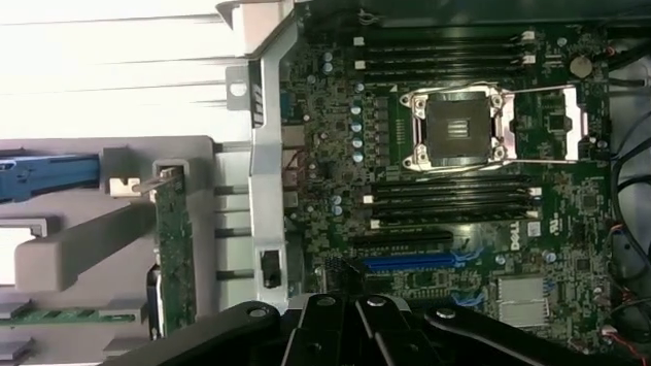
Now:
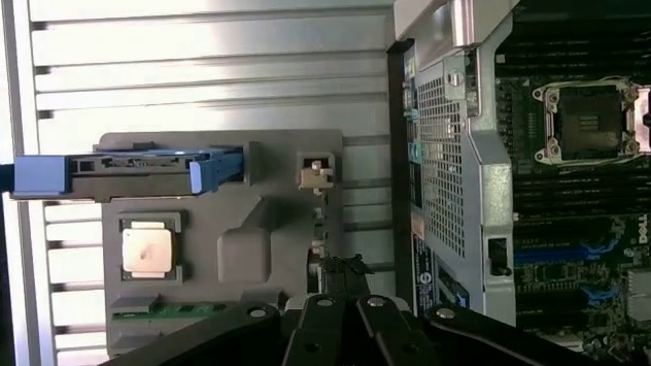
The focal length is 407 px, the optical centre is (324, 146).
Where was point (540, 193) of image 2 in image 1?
[408, 200]
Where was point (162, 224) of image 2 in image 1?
[28, 230]
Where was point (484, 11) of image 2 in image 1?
[255, 22]
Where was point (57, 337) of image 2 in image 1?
out of view
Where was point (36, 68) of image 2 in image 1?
out of view
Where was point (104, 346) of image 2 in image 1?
out of view
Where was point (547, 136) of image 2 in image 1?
[414, 142]
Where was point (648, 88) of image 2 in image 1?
[513, 94]
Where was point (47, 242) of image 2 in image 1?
out of view
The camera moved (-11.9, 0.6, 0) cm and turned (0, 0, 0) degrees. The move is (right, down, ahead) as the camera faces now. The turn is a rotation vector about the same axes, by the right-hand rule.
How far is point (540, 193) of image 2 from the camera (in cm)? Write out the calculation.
Same point in image 1: (408, 200)
Lens distortion: small
Without the rotation = (408, 200) rotated by (0, 0, 0) degrees = (408, 200)
Shift in x = 408 − 540 = -132 px
Pixels from centre = 408 − 324 = 84 px
Depth = (focal length × move right − pixels from centre × move ahead) / shift = (407 × (-11.9) − 84 × 0) / (-132) = (-4843.3 − 0) / (-132) = -4843.3 / (-132) = 36.7 cm
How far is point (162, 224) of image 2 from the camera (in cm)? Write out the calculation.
Same point in image 1: (28, 230)
Lens distortion: small
Without the rotation = (28, 230) rotated by (0, 0, 0) degrees = (28, 230)
Shift in x = 28 − 162 = -134 px
Pixels from centre = 28 − 324 = -296 px
Depth = (focal length × move right − pixels from centre × move ahead) / shift = (407 × (-11.9) − (-296) × 0) / (-134) = (-4843.3 − 0) / (-134) = -4843.3 / (-134) = 36.1 cm
